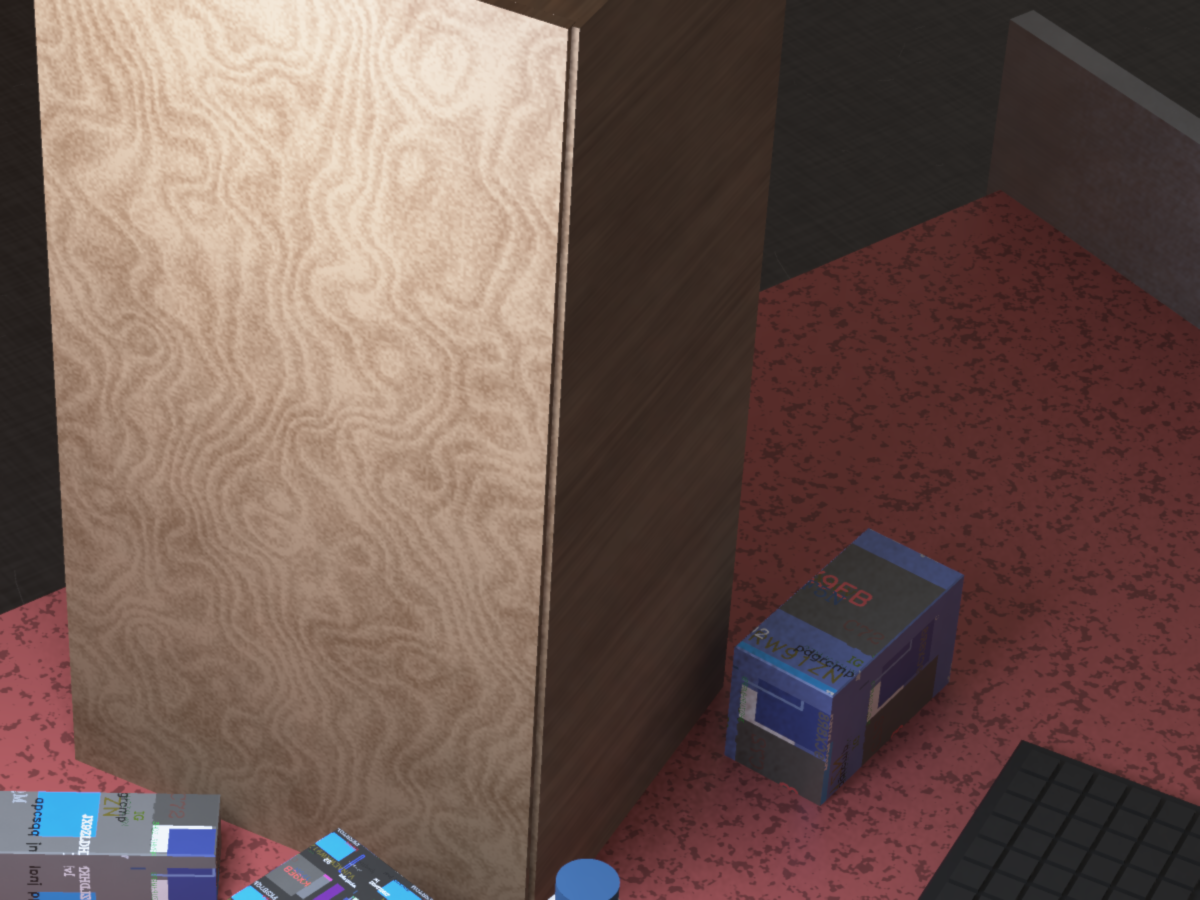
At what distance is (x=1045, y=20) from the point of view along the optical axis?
2348 millimetres

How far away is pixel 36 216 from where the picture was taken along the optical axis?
3404mm

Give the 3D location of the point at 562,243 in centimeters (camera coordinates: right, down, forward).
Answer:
(-1.6, -8.9, 160.6)

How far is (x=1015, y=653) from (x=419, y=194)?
57.8 cm

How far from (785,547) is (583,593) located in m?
0.370

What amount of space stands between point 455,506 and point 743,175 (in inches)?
8.53

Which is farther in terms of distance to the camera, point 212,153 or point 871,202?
point 871,202

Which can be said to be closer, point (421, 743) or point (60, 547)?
point (421, 743)

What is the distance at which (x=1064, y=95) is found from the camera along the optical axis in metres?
2.330

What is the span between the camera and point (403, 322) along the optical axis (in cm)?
167.1

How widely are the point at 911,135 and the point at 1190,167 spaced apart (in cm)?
132.7

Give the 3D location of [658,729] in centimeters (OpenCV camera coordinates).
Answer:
(3.1, 14.6, 194.5)

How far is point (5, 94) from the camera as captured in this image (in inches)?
140.11

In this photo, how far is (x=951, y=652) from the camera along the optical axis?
2.020 meters

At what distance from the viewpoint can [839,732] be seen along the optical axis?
1.934 m

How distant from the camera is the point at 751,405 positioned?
7.295ft

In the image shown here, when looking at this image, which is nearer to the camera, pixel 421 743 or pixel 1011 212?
pixel 421 743
